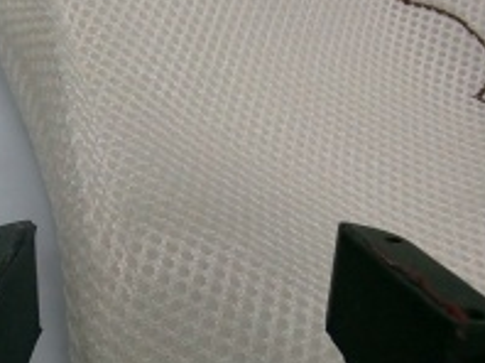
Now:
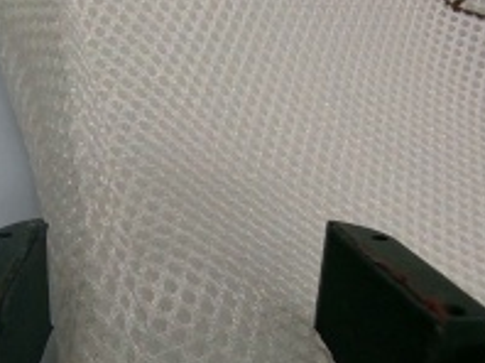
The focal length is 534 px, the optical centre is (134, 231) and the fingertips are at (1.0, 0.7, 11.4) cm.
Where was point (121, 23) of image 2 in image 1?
[106, 31]
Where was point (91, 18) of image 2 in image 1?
[81, 28]
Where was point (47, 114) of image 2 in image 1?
[47, 108]
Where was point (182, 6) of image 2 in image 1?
[158, 14]
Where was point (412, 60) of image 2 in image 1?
[369, 49]
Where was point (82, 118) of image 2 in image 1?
[76, 110]
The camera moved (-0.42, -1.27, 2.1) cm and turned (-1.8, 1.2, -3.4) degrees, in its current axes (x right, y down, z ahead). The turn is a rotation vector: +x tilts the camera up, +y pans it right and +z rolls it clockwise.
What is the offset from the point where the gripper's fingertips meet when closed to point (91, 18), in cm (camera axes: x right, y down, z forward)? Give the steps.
In image 1: (81, 28)
Lens distortion: small
Without the rotation = (81, 28) rotated by (1.8, -1.2, 3.4) degrees = (82, 5)
Disparity in y = 5 - 18 = -13 px
Pixels from centre = 5 - 231 = -226 px
Depth = (focal length * move down - pixels from centre * move ahead) / disparity = (534 * (-1.27) - (-226) * 2.1) / (-13) = (-678.18 - (-474.6)) / (-13) = -203.58 / (-13) = 15.7 cm
Right of the camera = (x - centre x) * depth / focal length = (91 - 134) * 15.7 / 534 = -1.3 cm
Down from the camera = (y - centre y) * depth / focal length = (18 - 231) * 15.7 / 534 = -6.3 cm
From the fingertips = (right, down, depth) - fingertips = (-1.3, -6.3, 15.7) - (1.0, 0.7, 11.4) = (-2.3, -7.0, 4.3) cm
If I closed now, would that point be between the fingertips? no
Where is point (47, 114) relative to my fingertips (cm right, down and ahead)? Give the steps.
In image 1: (47, 108)
Lens distortion: small
Without the rotation = (47, 108) rotated by (1.8, -1.2, 3.4) degrees = (43, 84)
Disparity in y = 84 - 114 = -30 px
Pixels from centre = 84 - 231 = -147 px
Depth = (focal length * move down - pixels from centre * move ahead) / disparity = (534 * (-1.27) - (-147) * 2.1) / (-30) = (-678.18 - (-308.7)) / (-30) = -369.48 / (-30) = 12.3 cm
Right of the camera = (x - centre x) * depth / focal length = (47 - 134) * 12.3 / 534 = -2.0 cm
Down from the camera = (y - centre y) * depth / focal length = (114 - 231) * 12.3 / 534 = -2.7 cm
From the fingertips = (right, down, depth) - fingertips = (-2.0, -2.7, 12.3) - (1.0, 0.7, 11.4) = (-3.0, -3.4, 0.9) cm
If I closed now, would that point be between the fingertips? no
